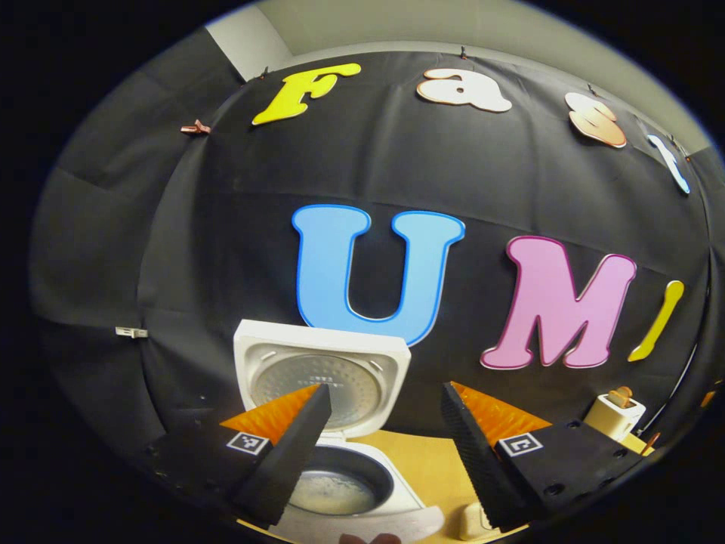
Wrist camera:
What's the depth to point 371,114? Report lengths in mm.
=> 448 millimetres
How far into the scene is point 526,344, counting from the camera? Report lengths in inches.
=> 15.2 inches
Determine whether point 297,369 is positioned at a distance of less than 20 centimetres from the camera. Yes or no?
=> no
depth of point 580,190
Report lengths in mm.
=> 326 millimetres
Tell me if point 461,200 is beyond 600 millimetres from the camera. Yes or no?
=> no
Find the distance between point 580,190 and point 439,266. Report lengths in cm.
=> 37.9 centimetres
